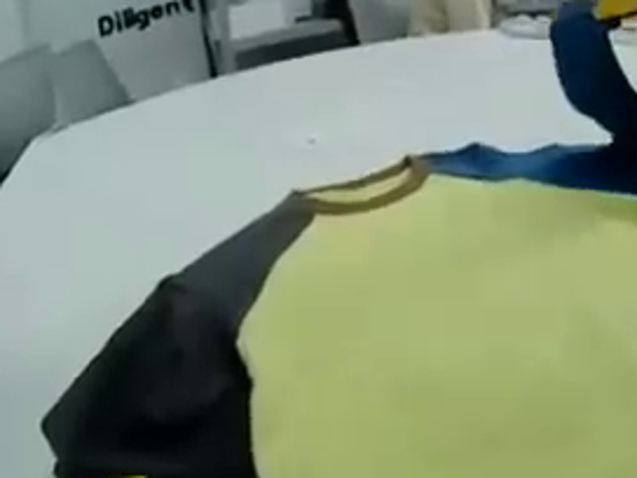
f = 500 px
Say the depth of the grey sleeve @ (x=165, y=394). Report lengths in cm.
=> Estimated at 26.2 cm.
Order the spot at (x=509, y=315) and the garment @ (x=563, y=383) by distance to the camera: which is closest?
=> The garment @ (x=563, y=383) is closest.
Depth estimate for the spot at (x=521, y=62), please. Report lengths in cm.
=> Depth: 85.9 cm.
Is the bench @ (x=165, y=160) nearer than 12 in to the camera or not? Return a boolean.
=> false
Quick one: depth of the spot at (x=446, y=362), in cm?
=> About 25.2 cm from the camera.
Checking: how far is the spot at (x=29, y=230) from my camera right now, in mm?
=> 537 mm from the camera.
